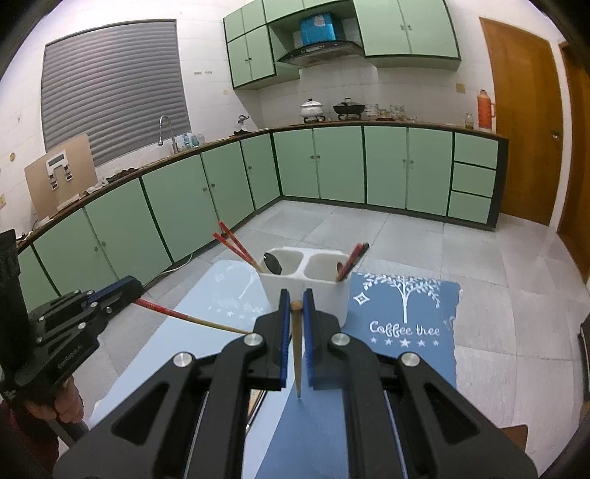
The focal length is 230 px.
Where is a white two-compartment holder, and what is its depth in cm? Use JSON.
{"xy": [306, 268], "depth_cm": 34.9}
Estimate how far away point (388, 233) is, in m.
1.559
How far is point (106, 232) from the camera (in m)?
1.025
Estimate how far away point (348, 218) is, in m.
1.836
